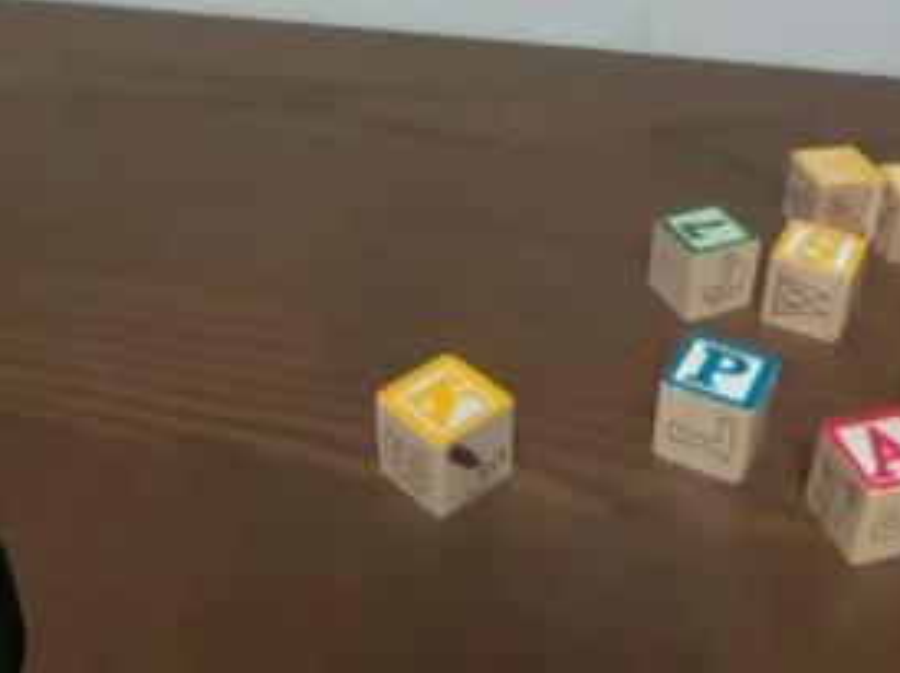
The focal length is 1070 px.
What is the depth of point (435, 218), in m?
0.458
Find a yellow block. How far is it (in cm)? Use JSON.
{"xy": [445, 431], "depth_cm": 30.3}
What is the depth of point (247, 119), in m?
0.534
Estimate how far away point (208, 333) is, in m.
0.387
